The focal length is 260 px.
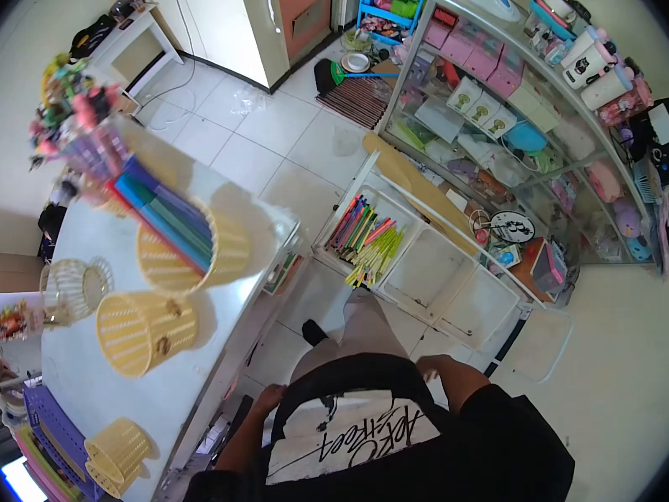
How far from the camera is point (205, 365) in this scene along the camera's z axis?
269mm

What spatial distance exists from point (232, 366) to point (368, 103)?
150.3cm

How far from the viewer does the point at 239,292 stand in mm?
276

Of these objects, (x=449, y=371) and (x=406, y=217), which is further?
(x=406, y=217)

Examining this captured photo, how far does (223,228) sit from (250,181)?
3.988 ft

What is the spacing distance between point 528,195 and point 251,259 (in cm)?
161.7

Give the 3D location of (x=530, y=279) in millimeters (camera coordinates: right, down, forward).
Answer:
(1083, 161, 1113)

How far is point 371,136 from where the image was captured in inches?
50.44

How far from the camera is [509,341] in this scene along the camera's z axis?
4.185 feet

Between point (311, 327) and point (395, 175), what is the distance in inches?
35.23

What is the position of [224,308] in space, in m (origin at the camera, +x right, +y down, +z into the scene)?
(-0.126, 0.067, 0.274)

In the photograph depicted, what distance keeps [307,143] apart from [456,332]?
123.4 cm

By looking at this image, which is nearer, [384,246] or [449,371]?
[449,371]

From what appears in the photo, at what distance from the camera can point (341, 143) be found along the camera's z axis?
1.314 meters

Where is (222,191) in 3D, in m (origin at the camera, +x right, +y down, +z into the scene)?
(-0.132, -0.070, 0.278)

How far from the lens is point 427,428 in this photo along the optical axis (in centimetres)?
21.8

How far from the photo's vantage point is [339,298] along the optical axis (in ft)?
4.610

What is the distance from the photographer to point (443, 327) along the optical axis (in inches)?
36.64

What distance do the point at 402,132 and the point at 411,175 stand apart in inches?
9.45

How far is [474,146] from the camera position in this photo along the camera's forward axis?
3.254 ft
